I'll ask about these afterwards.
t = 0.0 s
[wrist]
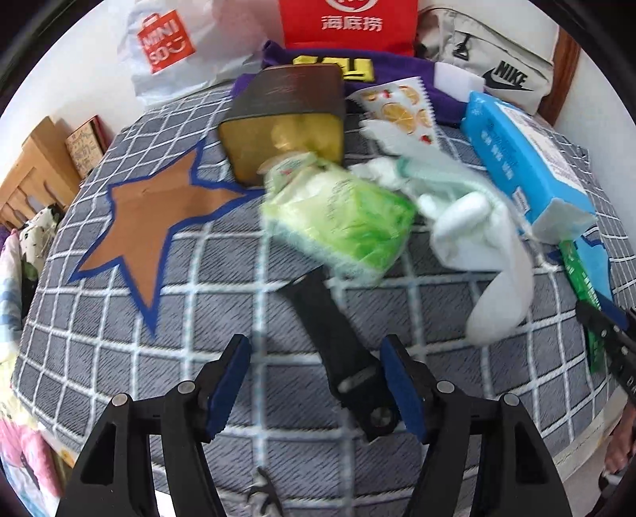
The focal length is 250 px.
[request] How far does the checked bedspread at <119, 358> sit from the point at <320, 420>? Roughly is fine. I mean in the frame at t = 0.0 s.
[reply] 5 inches
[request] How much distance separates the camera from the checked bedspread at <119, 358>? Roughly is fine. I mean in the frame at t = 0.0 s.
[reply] 5 inches
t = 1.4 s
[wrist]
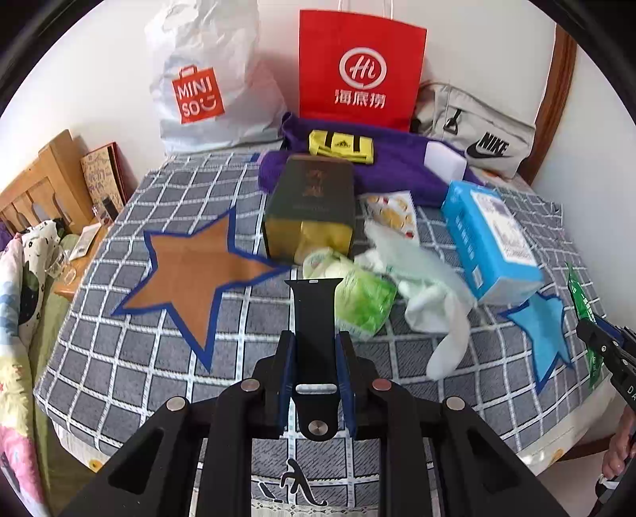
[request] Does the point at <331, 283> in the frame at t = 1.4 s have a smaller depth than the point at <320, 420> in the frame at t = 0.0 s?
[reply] no
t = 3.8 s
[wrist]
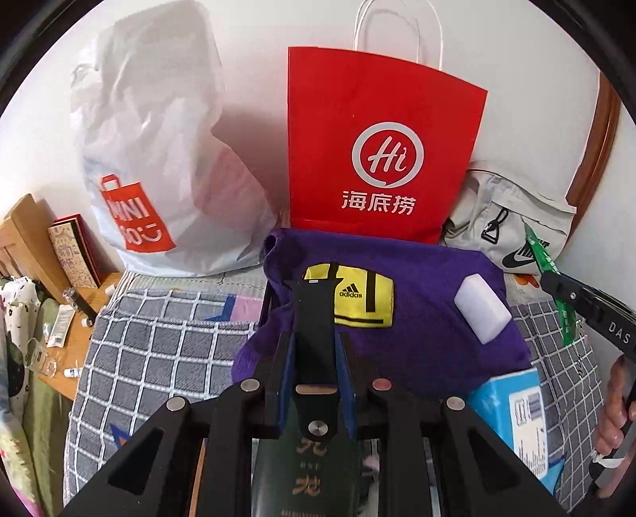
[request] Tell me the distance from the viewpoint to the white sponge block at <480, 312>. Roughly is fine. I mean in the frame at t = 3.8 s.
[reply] 10 inches
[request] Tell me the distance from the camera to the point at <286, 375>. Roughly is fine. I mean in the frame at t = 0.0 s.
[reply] 4 inches
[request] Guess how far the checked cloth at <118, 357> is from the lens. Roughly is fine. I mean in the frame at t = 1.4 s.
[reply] 7 inches
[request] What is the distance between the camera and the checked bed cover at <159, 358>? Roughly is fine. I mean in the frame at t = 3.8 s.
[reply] 9 inches
